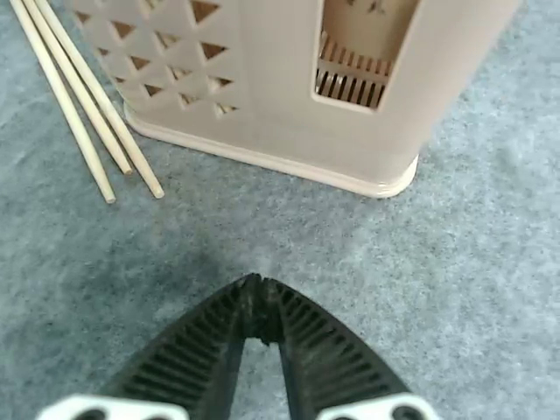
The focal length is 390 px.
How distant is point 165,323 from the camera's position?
0.157 metres

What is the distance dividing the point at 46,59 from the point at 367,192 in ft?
0.577

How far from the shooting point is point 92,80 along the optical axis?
0.650ft

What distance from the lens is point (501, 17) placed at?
0.095 metres

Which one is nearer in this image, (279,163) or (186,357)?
(186,357)

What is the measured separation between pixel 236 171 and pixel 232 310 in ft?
0.293

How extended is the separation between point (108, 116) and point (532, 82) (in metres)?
0.219

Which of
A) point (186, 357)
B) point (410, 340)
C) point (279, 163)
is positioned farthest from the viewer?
point (279, 163)

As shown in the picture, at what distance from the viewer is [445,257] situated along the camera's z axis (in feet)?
0.562

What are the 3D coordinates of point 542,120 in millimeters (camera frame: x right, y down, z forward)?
(129, -46, 202)

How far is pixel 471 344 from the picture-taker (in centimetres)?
15.7

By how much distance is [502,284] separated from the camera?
0.167m

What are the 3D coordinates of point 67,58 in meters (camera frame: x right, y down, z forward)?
(-0.115, -0.079, 0.205)

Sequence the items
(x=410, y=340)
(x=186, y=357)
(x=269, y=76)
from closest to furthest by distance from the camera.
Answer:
(x=186, y=357) < (x=269, y=76) < (x=410, y=340)

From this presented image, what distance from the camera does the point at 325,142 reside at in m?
0.157

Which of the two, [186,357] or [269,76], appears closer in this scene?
[186,357]

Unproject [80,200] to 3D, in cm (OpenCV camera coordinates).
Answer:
(-9.4, -0.4, 17.6)

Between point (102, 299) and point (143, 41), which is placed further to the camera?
point (102, 299)

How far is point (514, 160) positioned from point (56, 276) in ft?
0.698

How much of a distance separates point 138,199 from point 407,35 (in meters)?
0.130

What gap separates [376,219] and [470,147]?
0.063 meters

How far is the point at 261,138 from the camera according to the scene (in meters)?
0.169

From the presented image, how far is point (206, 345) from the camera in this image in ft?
0.308
